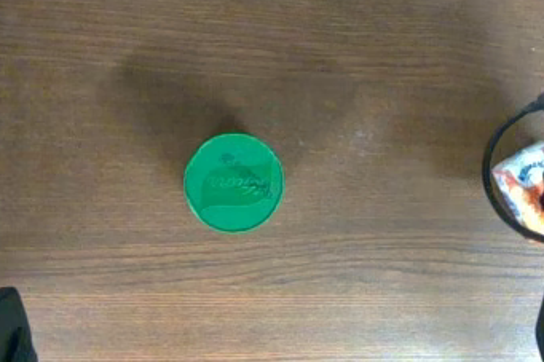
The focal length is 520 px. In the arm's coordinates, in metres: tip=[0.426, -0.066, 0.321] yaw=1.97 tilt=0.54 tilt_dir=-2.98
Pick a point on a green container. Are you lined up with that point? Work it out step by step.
Green container: at (233, 182)
Where the gripper would land: (233, 205)
Offset right in the image ≈ 0.000 m
Offset up in the image ≈ 0.015 m
Image right, in the arm's axes = (cos(yaw), sin(yaw)) = (cos(1.97), sin(1.97)) = (-0.389, 0.921)
Image up, in the arm's axes = (-sin(yaw), cos(yaw)) = (-0.921, -0.389)
Move = offset right × image right + offset up × image up = 0.000 × (-0.389, 0.921) + 0.015 × (-0.921, -0.389) = (-0.014, -0.006) m
New position = tip + move = (0.426, -0.066) + (-0.014, -0.006) = (0.412, -0.072) m
Length of the move = √((-0.014)² + (-0.006)²) = 0.015 m
Lined up (within 0.02 m)? 0.015 < 0.02, so yes
